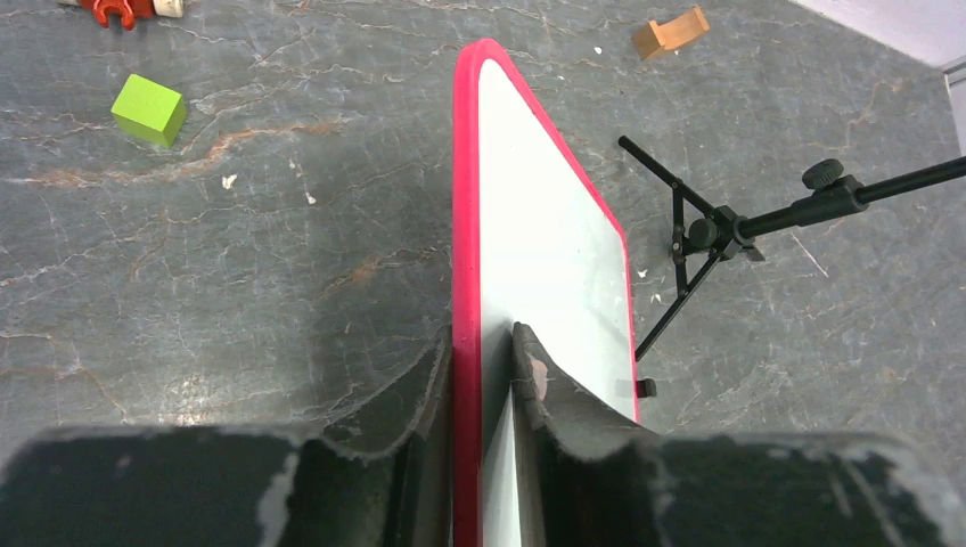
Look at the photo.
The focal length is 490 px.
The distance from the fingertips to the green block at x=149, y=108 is 24cm.
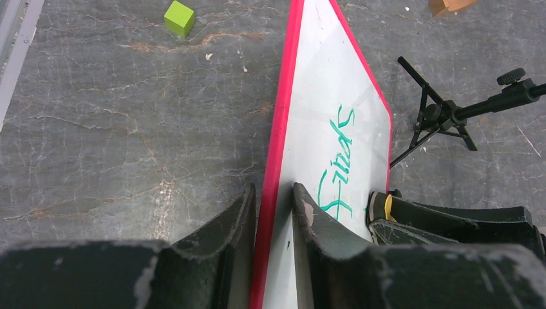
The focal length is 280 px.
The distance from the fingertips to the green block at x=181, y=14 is 27cm.
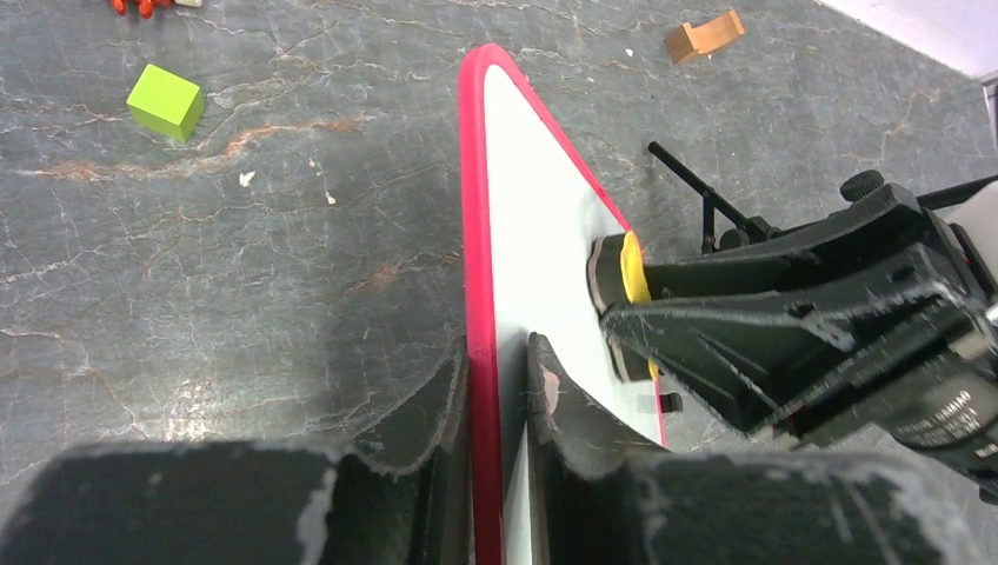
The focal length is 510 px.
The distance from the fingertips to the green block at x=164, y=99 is 23cm.
